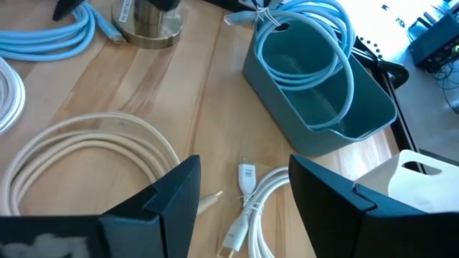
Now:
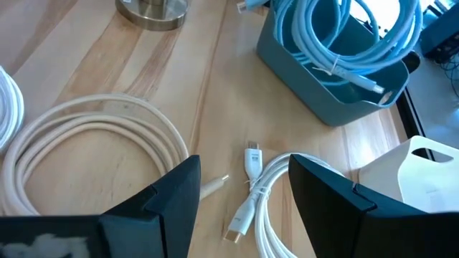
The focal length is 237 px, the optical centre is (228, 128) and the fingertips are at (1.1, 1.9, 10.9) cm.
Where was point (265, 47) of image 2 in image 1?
[250, 70]
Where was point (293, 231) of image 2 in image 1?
[287, 247]
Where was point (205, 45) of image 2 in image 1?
[199, 63]
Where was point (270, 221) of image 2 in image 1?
[264, 236]
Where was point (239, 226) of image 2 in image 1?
[232, 243]
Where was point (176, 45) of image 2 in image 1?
[170, 62]
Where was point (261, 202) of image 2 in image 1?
[254, 218]
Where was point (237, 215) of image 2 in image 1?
[230, 231]
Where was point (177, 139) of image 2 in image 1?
[171, 154]
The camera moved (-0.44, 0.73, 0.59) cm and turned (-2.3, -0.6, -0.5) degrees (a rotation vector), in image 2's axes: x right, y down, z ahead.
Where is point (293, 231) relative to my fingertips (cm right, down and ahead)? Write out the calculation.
In image 1: (287, 247)
Lens distortion: small
Corrected for the turn = (287, 247) rotated by (2.3, 0.6, 0.5) degrees = (288, 236)
Disparity in x = 288 - 293 = -5 px, too small to triangulate
Depth: about 24.7 cm
Right of the camera = (x - centre x) * depth / focal length = (293 - 228) * 24.7 / 237 = 6.8 cm
Down from the camera = (y - centre y) * depth / focal length = (231 - 128) * 24.7 / 237 = 10.7 cm
Offset = (right, down, depth) - fingertips = (6.8, 10.7, 24.7) - (1.1, 1.9, 10.9) = (5.7, 8.8, 13.8) cm
Between the fingers? no
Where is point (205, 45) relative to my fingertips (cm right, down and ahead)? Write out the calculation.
In image 1: (199, 63)
Lens distortion: small
Corrected for the turn = (199, 63) rotated by (2.3, 0.6, 0.5) degrees = (202, 52)
Disparity in y = 52 - 45 = 7 px, too small to triangulate
Depth: about 32.9 cm
Right of the camera = (x - centre x) * depth / focal length = (205 - 228) * 32.9 / 237 = -3.2 cm
Down from the camera = (y - centre y) * depth / focal length = (45 - 128) * 32.9 / 237 = -11.5 cm
Offset = (right, down, depth) - fingertips = (-3.2, -11.5, 32.9) - (1.1, 1.9, 10.9) = (-4.3, -13.4, 22.0) cm
Between the fingers? no
